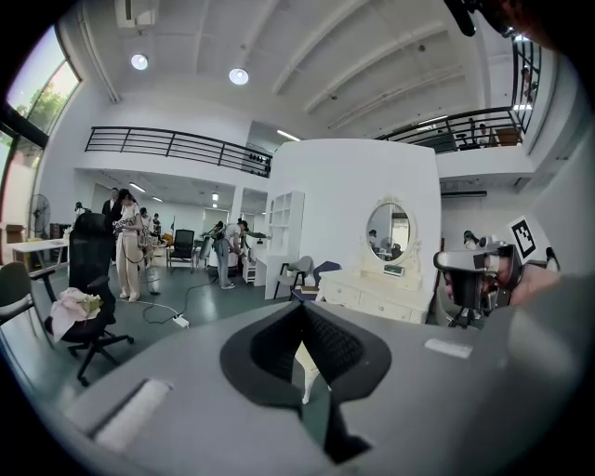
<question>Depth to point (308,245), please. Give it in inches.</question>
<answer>Roughly 86.8 inches</answer>
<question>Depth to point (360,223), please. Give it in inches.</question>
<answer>Roughly 57.8 inches</answer>
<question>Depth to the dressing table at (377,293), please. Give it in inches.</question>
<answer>Roughly 34.5 inches</answer>
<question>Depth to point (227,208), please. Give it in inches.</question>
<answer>Roughly 201.2 inches</answer>
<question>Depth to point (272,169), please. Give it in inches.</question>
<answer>Roughly 145.3 inches</answer>
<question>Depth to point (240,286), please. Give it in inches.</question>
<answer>Roughly 97.4 inches</answer>
